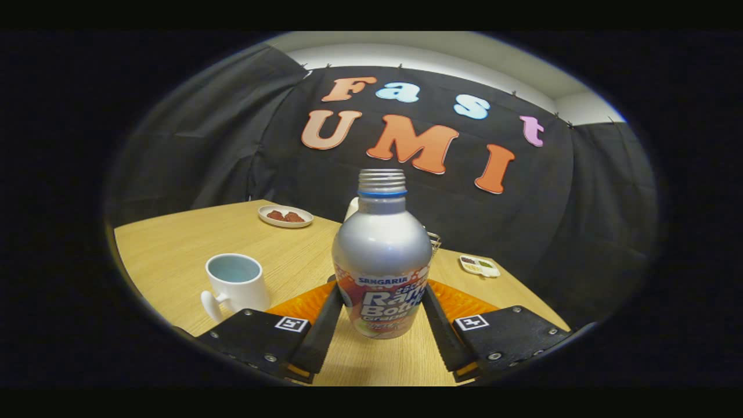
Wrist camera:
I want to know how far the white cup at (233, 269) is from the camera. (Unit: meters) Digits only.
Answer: 0.200
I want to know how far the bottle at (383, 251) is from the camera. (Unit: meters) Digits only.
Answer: 0.098
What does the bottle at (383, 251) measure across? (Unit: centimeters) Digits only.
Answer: 6.2
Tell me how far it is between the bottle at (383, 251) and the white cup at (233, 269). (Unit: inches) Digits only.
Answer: 9.7
